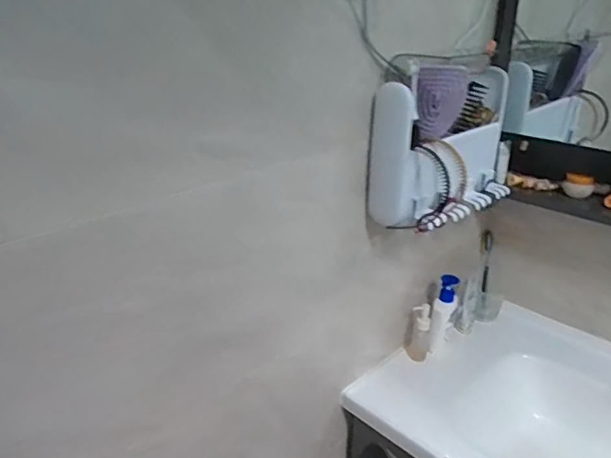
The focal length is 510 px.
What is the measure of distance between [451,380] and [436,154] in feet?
1.660

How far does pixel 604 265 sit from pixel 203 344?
2.879 feet

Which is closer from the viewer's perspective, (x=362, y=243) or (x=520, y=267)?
(x=362, y=243)

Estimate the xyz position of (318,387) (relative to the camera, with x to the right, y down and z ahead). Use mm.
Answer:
(23, 273, 872)

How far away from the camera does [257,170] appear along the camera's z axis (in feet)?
2.090

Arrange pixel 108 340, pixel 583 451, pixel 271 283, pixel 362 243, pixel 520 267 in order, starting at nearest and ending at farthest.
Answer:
pixel 108 340 < pixel 271 283 < pixel 362 243 < pixel 583 451 < pixel 520 267

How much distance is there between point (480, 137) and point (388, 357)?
460mm

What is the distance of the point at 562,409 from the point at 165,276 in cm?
84.3

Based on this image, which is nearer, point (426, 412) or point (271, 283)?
point (271, 283)

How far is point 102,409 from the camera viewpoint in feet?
1.889

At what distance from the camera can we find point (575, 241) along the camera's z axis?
110.9 cm

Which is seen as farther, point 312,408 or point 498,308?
point 498,308

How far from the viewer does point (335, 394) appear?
36.34 inches

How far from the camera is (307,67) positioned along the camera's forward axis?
631 mm

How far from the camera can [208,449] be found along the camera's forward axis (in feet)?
2.358

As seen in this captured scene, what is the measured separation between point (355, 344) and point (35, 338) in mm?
564

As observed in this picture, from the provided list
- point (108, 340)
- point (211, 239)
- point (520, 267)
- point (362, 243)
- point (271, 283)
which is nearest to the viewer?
point (108, 340)

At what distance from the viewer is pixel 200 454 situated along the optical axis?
0.711 metres

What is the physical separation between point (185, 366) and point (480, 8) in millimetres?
772

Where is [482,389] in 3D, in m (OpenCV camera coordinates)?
(0.361, 0.328, 1.035)

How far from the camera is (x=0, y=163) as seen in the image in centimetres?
33.8

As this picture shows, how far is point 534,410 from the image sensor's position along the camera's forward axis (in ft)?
3.329

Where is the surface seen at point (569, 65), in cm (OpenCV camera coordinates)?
(60.8, -37.8, 116.9)
